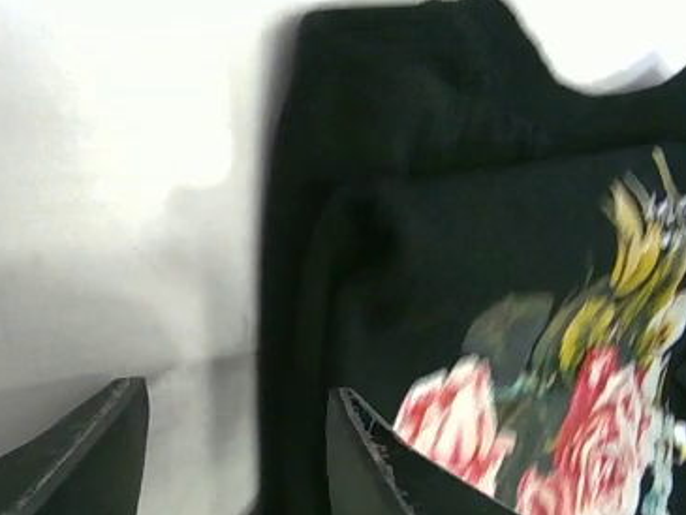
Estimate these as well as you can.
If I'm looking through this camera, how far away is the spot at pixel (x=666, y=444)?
I'd estimate 32.1 centimeters.
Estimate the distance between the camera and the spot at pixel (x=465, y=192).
It's roughly 20.3 centimeters from the lens.
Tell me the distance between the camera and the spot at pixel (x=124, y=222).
Estimated at 14.1 centimeters.
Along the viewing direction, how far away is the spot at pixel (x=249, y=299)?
Its depth is about 16.6 centimeters.
